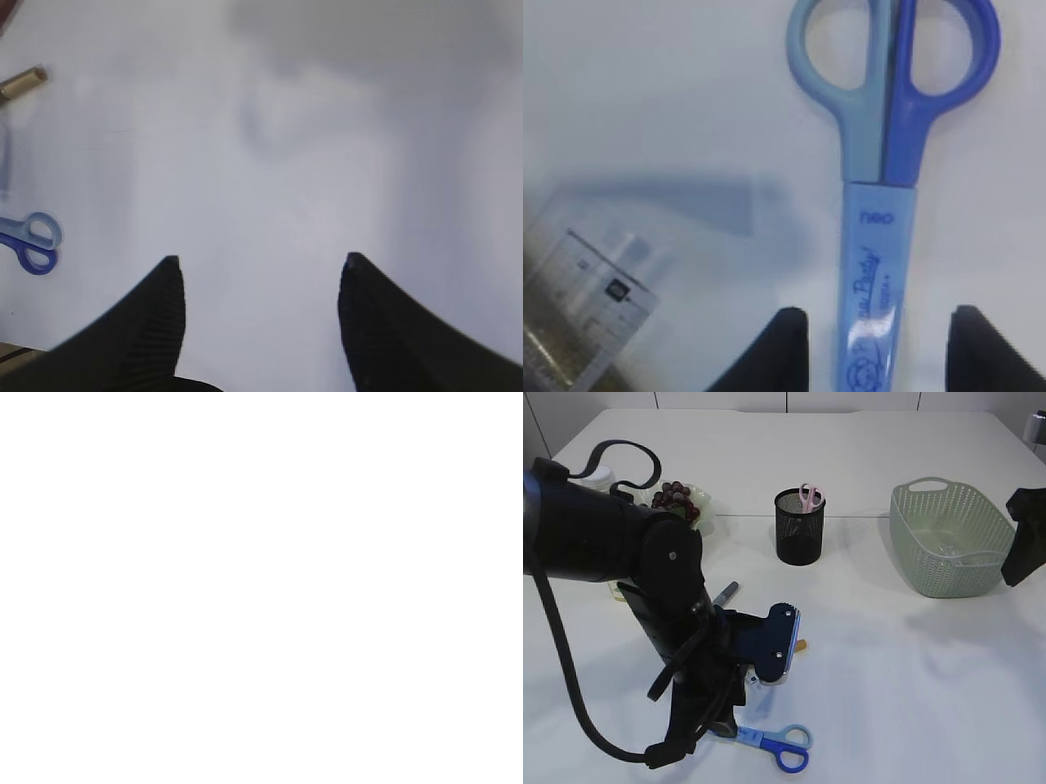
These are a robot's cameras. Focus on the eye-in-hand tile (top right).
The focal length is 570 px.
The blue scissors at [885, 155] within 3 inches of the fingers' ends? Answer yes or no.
Yes.
